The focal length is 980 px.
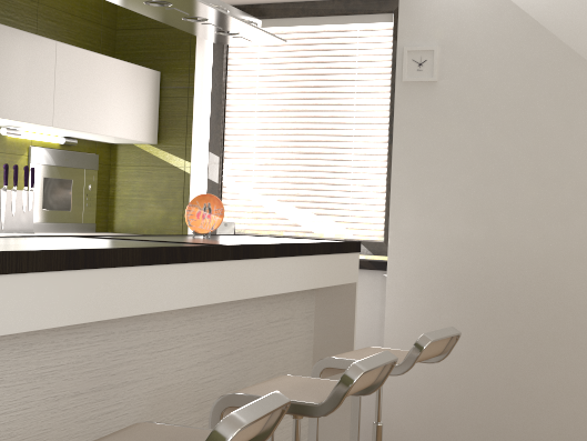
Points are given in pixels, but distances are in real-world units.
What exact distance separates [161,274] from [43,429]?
22.0 inches

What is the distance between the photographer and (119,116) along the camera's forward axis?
543cm

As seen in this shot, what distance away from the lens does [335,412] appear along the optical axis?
4.75 meters

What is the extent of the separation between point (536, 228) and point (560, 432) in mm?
1002

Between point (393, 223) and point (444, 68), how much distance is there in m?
0.84

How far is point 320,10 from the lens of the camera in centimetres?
566

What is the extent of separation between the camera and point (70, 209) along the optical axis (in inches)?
220

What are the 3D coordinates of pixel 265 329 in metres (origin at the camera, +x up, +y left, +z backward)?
(-0.47, 0.12, -4.23)

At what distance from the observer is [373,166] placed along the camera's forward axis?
5.57m

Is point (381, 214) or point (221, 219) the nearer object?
point (221, 219)

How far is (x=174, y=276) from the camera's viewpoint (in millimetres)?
3018

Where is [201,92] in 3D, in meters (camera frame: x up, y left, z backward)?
(0.76, 0.55, -5.86)

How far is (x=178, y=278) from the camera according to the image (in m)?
3.04

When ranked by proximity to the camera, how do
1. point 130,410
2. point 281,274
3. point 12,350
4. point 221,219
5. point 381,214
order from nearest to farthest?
point 12,350, point 130,410, point 281,274, point 221,219, point 381,214

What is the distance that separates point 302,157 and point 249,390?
3.05m

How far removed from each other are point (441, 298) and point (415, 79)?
3.73 ft

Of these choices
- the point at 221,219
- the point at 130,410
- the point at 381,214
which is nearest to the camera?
the point at 130,410

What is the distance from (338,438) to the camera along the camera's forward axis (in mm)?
4737

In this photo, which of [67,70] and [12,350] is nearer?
[12,350]

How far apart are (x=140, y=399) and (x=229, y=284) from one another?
488 millimetres

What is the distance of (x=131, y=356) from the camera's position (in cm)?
319

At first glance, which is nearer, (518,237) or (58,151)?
(518,237)

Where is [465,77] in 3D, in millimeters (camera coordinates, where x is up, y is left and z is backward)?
(731, -875, -5077)
